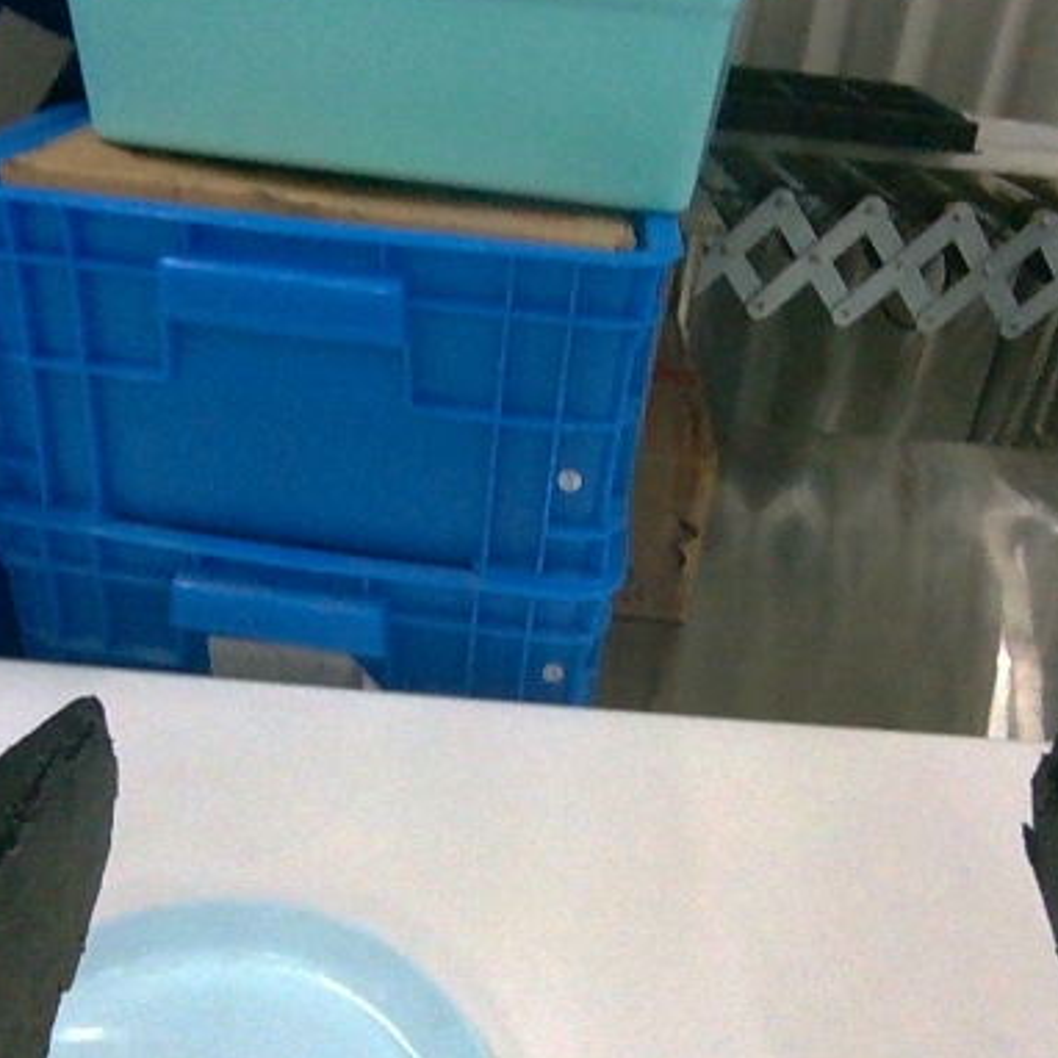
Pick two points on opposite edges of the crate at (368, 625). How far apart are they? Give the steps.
Real size: about 29.7 cm
Edges: (11, 577), (598, 657)
Size in pixels = sqrt((598 - 11)^2 + (657 - 577)^2) = 592 px
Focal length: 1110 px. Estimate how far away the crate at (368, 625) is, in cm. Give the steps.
Distance = focal length * real size / size in pixels = 1110 * 29.7 / 592 = 55.7 cm
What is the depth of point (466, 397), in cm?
48.8
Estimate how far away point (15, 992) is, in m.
0.08
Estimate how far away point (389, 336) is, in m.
0.46
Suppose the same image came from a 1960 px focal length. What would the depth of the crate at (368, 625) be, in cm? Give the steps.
Distance = focal length * real size / size in pixels = 1960 * 29.7 / 592 = 98.3 cm
